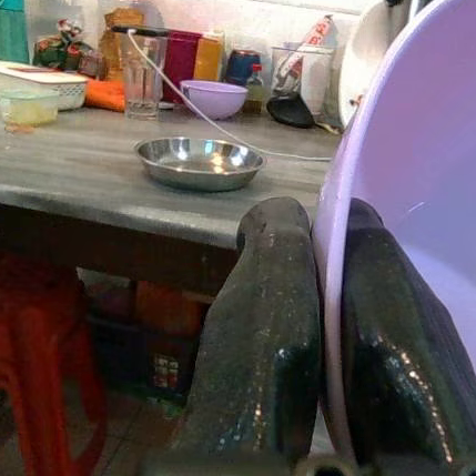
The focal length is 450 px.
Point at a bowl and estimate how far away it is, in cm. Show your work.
Position in the image: (220, 99)
Edges: (186, 97), (242, 103)
Size in pixels = √((242 − 186)² + (103 − 97)²) = 56 px
Physical size ≈ 11.3 cm
Distance = focal length × physical size ÷ size in pixels = 450 × 11.3 ÷ 56 = 90.8 cm
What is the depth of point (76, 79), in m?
0.814
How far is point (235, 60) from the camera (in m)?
1.004
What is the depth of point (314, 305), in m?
0.062
